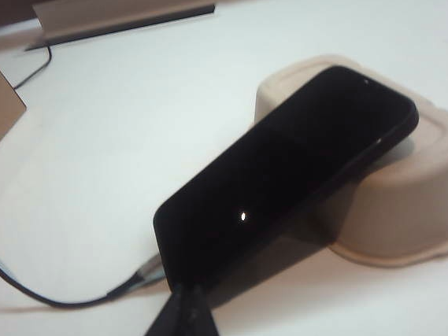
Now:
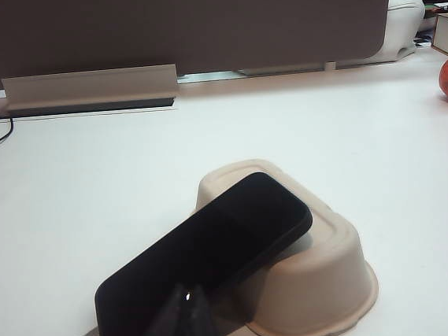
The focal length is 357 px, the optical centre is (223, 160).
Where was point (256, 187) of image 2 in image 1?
[335, 84]
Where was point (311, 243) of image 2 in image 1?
[413, 148]
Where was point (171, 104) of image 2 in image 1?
[212, 10]
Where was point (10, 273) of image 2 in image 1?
[65, 201]
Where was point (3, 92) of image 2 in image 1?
[37, 20]
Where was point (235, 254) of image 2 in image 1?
[315, 166]
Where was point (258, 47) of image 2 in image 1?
out of view
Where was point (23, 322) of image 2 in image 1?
[82, 250]
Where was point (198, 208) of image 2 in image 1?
[257, 119]
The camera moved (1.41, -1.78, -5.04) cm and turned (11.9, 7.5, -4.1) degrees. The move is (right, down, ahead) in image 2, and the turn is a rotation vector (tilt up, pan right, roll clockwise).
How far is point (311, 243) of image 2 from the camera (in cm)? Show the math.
In image 1: (413, 148)
Lens distortion: small
Corrected for the turn = (413, 148) rotated by (-11.9, -7.5, 4.1) degrees = (357, 233)
Shift in x = 357 - 311 = 46 px
Pixels from centre = 357 - 223 = 134 px
Depth = (focal length * move right - pixels from centre * move ahead) / shift = (357 * 1.41 - 134 * (-5.04)) / 46 = (503.37 - (-675.36)) / 46 = 1178.73 / 46 = 25.6 cm
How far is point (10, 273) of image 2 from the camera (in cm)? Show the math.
In image 1: (65, 201)
Lens distortion: small
Corrected for the turn = (65, 201) rotated by (-11.9, -7.5, 4.1) degrees = (-10, 270)
Shift in x = -10 - 10 = -20 px
Pixels from centre = -10 - 223 = -233 px
Depth = (focal length * move right - pixels from centre * move ahead) / shift = (357 * 1.41 - (-233) * (-5.04)) / (-20) = (503.37 - 1174.32) / (-20) = -670.95 / (-20) = 33.5 cm
